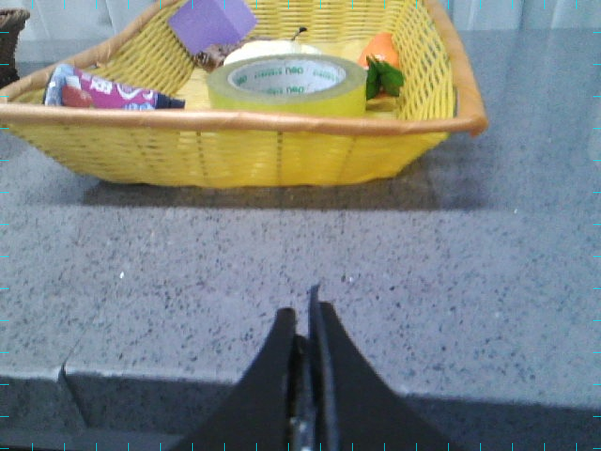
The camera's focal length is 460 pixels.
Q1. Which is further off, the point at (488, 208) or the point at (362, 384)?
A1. The point at (488, 208)

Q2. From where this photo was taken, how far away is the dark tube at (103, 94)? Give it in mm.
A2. 289 mm

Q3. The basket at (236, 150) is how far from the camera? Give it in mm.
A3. 268 mm

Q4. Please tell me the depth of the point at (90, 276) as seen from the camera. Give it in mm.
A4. 239 mm

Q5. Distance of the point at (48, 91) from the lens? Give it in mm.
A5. 275 mm

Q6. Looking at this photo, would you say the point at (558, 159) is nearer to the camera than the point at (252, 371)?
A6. No

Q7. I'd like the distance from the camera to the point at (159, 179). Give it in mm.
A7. 301 mm

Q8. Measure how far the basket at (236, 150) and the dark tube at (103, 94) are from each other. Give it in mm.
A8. 95 mm

